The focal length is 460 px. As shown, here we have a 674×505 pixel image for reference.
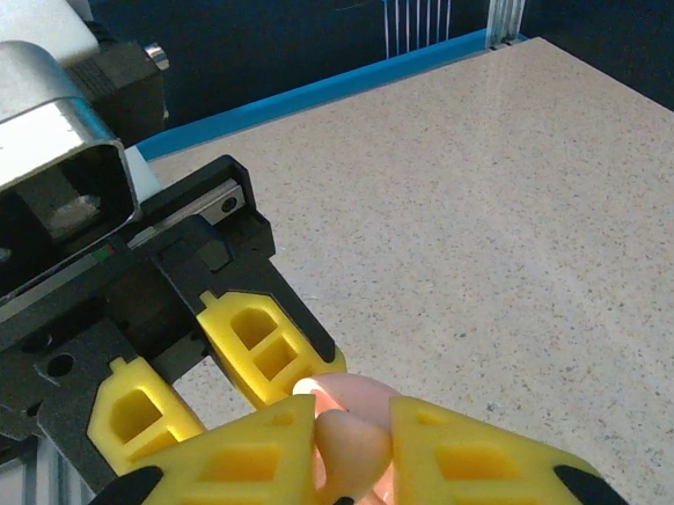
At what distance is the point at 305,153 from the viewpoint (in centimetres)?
57.1

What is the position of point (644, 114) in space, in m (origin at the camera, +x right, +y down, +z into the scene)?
(0.386, -0.174, 0.553)

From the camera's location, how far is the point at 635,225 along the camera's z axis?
44.0 cm

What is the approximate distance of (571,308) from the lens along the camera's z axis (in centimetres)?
38.9

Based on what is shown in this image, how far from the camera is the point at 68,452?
104mm

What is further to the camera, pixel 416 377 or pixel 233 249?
pixel 416 377

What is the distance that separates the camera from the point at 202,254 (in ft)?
0.422

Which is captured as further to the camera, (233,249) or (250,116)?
(250,116)

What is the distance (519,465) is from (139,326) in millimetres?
116

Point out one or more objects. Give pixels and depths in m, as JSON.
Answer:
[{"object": "blue strip", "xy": [324, 83], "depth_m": 0.706}]

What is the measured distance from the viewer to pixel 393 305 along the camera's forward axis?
1.352 feet

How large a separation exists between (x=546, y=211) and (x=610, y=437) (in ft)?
0.755

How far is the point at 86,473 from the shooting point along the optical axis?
0.104 metres

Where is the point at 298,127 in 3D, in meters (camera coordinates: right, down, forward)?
(-0.052, -0.168, 0.611)

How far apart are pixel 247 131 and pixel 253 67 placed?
10.7 cm

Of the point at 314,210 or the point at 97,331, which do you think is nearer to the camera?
the point at 97,331

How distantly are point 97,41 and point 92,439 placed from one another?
87mm

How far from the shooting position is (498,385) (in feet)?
1.159
